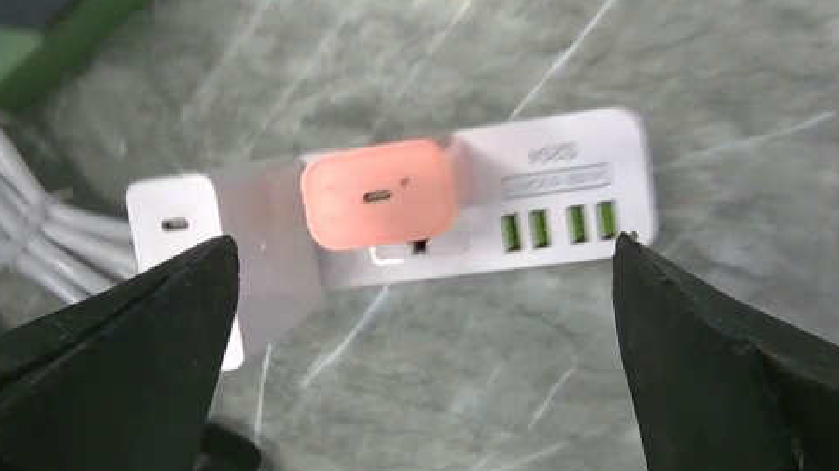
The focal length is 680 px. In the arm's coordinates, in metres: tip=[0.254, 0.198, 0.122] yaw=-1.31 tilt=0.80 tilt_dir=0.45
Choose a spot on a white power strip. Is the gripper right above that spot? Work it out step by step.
White power strip: pixel (560, 183)
Going straight down, the gripper lands at: (453, 227)
Offset right in the image ≈ 0.028 m
Offset up in the image ≈ 0.008 m
Image right, in the arm's axes = (cos(yaw), sin(yaw)) = (cos(-1.31), sin(-1.31)) = (0.258, -0.966)
Image up, in the arm's axes = (-sin(yaw), cos(yaw)) = (0.966, 0.258)
Move = offset right · image right + offset up · image up = 0.028 · (0.258, -0.966) + 0.008 · (0.966, 0.258) = (0.015, -0.025) m
Target = tip + move = (0.254, 0.198) + (0.015, -0.025) = (0.269, 0.173) m
Length of the move = √(0.015² + (-0.025)²) = 0.029 m
Lined up (within 0.02 m)? 0.029 ≥ 0.02, so no
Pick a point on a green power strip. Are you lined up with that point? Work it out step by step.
Green power strip: pixel (4, 73)
Going straight down, the gripper lands at: (453, 227)
Offset right in the image ≈ -0.179 m
Offset up in the image ≈ 0.046 m
Image right, in the arm's axes = (cos(yaw), sin(yaw)) = (cos(-1.31), sin(-1.31)) = (0.258, -0.966)
Image up, in the arm's axes = (-sin(yaw), cos(yaw)) = (0.966, 0.258)
Move = offset right · image right + offset up · image up = -0.179 · (0.258, -0.966) + 0.046 · (0.966, 0.258) = (-0.002, 0.185) m
Target = tip + move = (0.254, 0.198) + (-0.002, 0.185) = (0.252, 0.383) m
Length of the move = √((-0.002)² + 0.185²) = 0.185 m
Lined up (within 0.02 m)? 0.185 ≥ 0.02, so no
